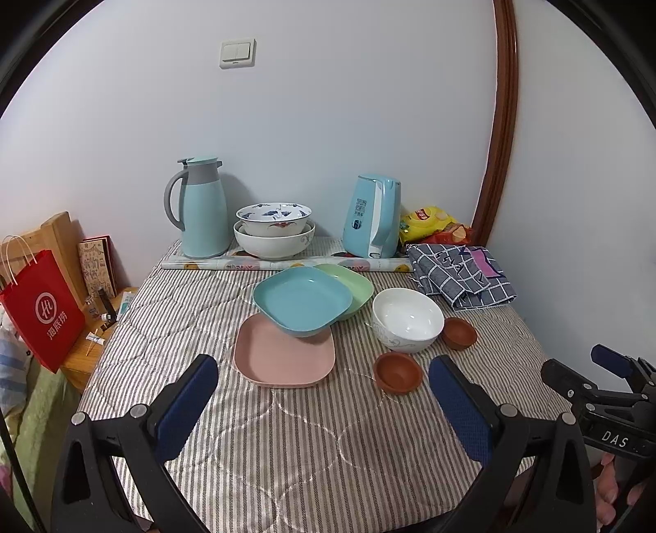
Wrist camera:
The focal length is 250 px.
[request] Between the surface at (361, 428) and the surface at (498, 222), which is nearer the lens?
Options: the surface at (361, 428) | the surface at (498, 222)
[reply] the surface at (361, 428)
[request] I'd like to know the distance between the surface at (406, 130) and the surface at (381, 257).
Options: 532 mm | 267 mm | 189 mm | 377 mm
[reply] 377 mm
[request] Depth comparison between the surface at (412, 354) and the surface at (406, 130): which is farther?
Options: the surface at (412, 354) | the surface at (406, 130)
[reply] the surface at (406, 130)
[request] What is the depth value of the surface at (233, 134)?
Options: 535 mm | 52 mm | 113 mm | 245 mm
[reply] 535 mm
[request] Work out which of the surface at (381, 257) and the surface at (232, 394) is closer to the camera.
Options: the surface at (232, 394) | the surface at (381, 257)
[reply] the surface at (232, 394)
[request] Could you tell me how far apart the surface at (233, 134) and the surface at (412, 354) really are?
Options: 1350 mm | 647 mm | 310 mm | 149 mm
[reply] 647 mm
